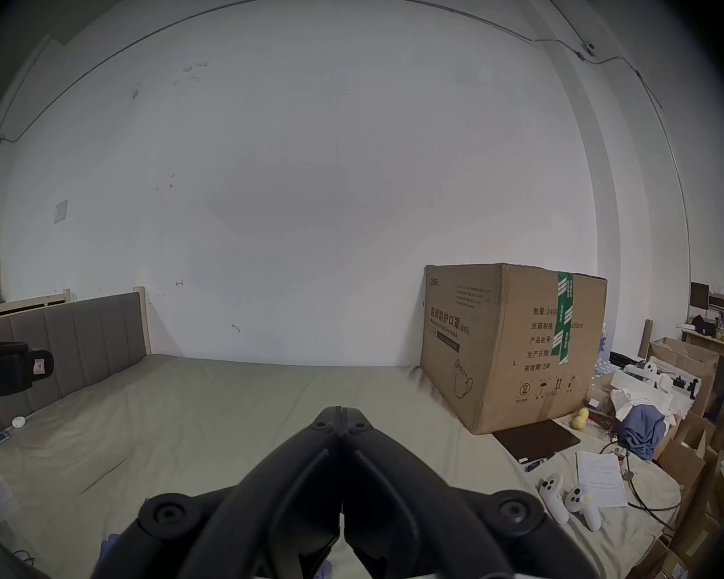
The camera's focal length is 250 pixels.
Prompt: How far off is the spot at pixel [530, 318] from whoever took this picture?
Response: 59.5 centimeters

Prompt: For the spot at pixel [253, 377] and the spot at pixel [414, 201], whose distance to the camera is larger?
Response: the spot at pixel [414, 201]

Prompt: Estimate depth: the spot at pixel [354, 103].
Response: 109.2 centimeters

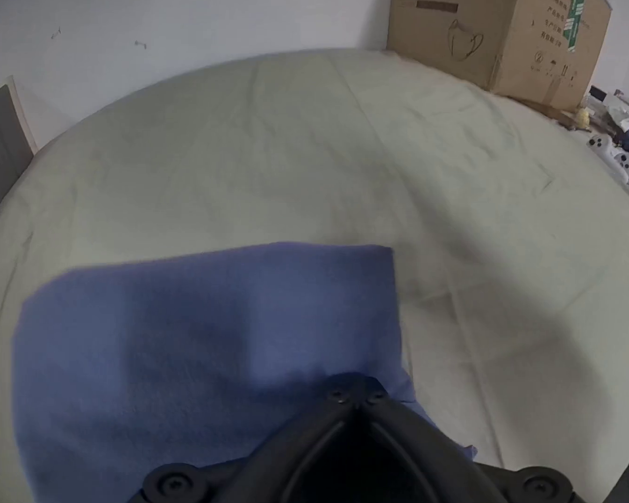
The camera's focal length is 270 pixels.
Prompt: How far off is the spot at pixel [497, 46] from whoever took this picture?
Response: 40.9 centimeters

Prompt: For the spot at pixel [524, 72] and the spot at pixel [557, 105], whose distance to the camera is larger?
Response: the spot at pixel [557, 105]

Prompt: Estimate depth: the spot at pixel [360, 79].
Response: 45.5 centimeters

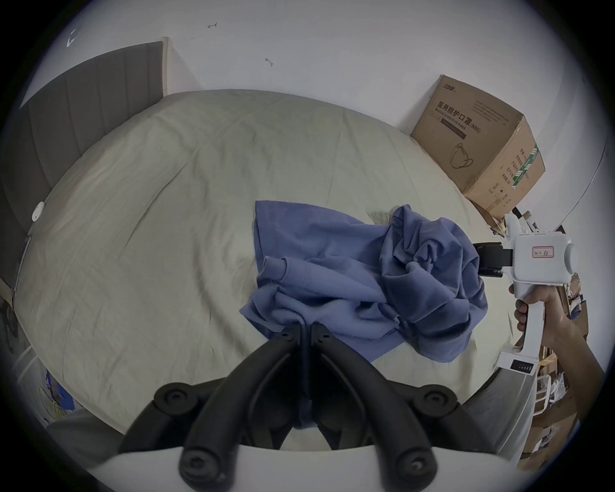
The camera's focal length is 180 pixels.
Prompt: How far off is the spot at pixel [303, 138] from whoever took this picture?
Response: 39.1 centimeters

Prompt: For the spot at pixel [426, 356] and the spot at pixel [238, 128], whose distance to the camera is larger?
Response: the spot at pixel [238, 128]

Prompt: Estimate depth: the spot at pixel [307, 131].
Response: 43.0 centimeters

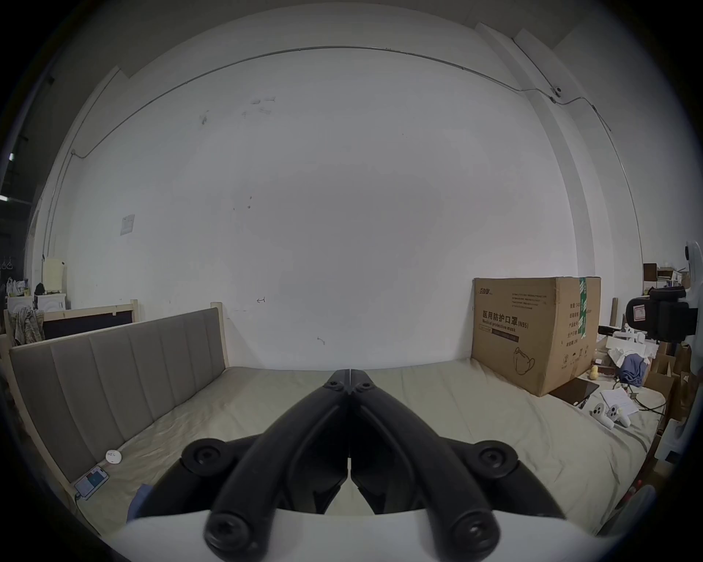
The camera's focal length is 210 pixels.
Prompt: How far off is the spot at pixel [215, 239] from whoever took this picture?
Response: 108.1 centimeters

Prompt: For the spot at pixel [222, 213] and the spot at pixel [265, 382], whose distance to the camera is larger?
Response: the spot at pixel [222, 213]

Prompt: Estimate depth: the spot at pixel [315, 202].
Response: 110.9 centimeters

